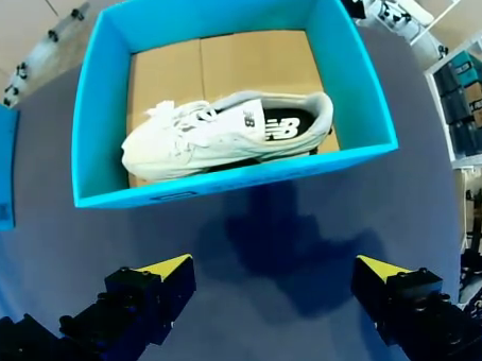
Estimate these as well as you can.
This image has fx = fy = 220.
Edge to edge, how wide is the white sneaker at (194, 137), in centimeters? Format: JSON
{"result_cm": 7.4}
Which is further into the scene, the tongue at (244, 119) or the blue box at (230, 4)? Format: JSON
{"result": "blue box"}
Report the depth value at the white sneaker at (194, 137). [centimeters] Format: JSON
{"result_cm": 23.7}
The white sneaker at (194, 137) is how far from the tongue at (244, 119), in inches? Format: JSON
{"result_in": 2.4}
